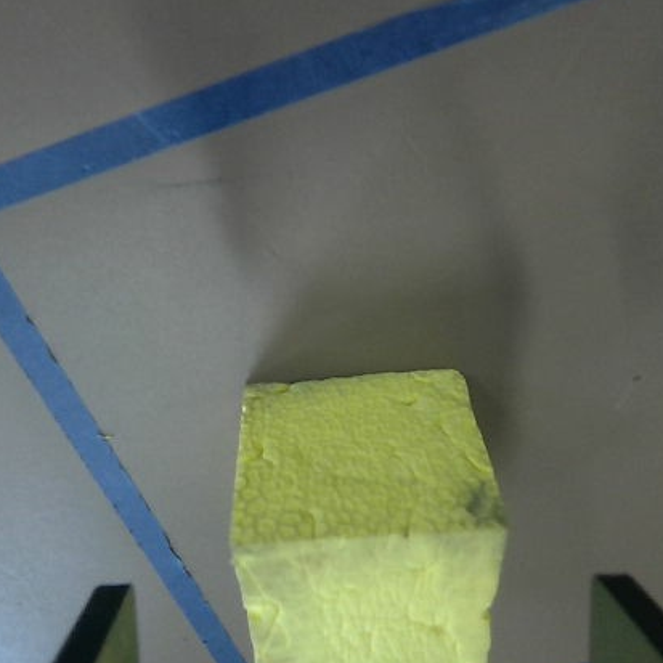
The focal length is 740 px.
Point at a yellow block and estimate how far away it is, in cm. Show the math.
Pixel: (368, 525)
Endpoints: (231, 536), (504, 536)
Apparent size = 504 − 231 = 273 px
Actual size ≈ 5.6 cm
Distance = focal length × actual size ÷ apparent size = 740 × 5.6 ÷ 273 = 15.2 cm
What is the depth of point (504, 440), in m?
0.214
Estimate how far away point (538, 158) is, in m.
0.171
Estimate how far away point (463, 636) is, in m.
0.164
